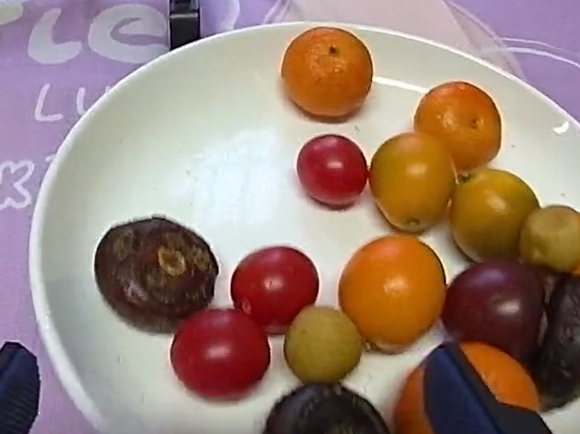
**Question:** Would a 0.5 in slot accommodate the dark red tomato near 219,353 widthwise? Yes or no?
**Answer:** No.

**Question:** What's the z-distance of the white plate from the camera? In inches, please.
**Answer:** 10.3 in.

